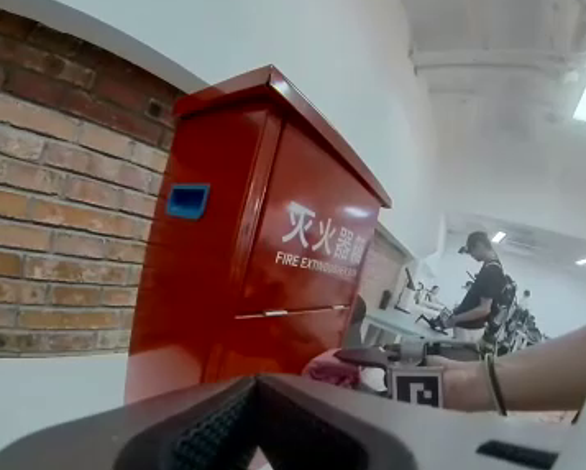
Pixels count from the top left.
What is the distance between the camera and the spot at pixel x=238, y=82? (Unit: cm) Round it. 21
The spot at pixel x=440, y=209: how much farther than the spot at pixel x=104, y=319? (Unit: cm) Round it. 270
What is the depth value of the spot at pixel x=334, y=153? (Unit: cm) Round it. 29
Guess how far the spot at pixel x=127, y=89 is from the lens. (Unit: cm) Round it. 44
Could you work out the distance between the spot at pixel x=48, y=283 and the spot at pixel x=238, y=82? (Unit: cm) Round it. 54
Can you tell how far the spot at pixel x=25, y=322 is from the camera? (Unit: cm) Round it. 32
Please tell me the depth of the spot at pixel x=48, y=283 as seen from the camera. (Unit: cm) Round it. 36
